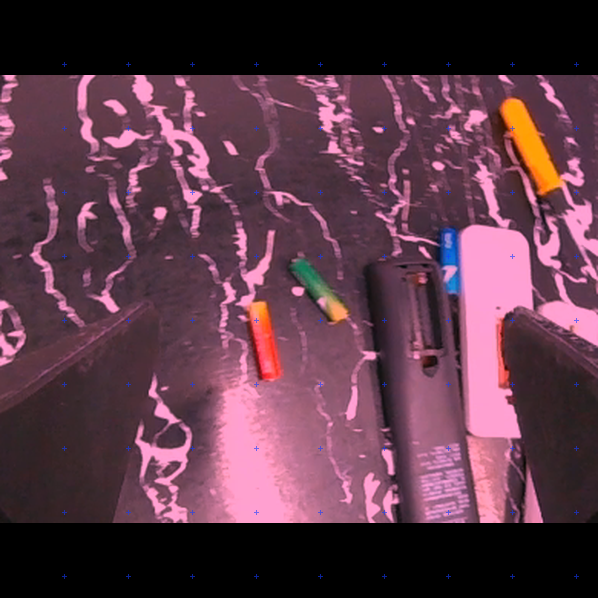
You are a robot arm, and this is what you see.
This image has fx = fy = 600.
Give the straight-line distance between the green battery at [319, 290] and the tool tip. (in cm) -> 19.9 cm.
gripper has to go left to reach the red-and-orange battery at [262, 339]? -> Yep.
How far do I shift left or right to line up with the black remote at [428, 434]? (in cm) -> Right: 5.5 cm.
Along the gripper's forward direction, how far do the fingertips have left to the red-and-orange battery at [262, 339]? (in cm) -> 8.9 cm.
